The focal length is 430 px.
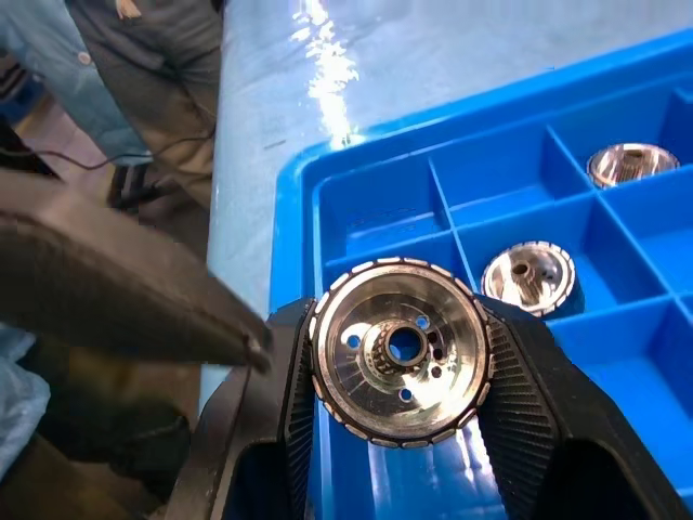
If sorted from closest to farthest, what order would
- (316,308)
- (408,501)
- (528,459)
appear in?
(528,459) < (316,308) < (408,501)

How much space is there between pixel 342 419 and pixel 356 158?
0.487ft

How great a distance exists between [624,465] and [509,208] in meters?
0.175

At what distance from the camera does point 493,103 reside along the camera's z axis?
0.629 feet

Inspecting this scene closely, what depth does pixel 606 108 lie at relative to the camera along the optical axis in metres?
0.192

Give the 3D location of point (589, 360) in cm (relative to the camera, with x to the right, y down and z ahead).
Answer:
(9.2, 3.7, 15.6)

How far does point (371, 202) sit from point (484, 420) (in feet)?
0.488

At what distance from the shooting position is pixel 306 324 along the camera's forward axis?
0.084m

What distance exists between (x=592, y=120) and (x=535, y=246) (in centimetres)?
7.2

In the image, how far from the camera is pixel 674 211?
0.571ft

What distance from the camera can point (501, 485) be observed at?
0.078m

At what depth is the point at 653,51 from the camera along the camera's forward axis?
181 mm

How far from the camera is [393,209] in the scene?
0.225 meters

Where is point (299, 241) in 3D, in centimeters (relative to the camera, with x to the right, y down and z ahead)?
(-1.6, -0.7, 17.7)

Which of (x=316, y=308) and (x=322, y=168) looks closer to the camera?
(x=316, y=308)

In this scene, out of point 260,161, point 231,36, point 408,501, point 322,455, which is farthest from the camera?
point 231,36

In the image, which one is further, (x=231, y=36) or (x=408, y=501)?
(x=231, y=36)

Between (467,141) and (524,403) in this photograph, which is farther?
(467,141)

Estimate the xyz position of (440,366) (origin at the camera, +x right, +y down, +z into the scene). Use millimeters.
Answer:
(20, 21, 83)

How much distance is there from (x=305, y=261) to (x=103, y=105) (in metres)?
0.931

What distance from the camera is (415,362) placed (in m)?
0.081

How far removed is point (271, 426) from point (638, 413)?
145 millimetres

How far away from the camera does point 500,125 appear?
0.197 meters
